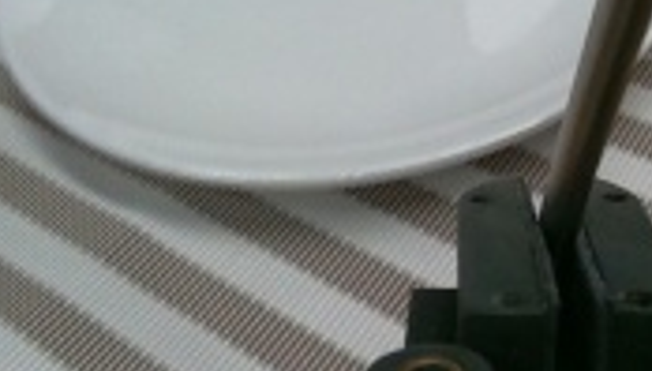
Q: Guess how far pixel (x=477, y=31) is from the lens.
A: 22.3 centimeters or so.
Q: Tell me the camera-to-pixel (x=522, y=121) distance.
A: Estimated at 18.0 centimeters.
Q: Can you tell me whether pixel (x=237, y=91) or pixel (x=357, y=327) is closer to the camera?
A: Looks like pixel (x=357, y=327).
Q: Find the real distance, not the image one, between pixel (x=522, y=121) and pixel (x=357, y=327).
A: It comes to 5.8 centimeters.
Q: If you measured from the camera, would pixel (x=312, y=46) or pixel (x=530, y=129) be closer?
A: Closer: pixel (x=530, y=129)
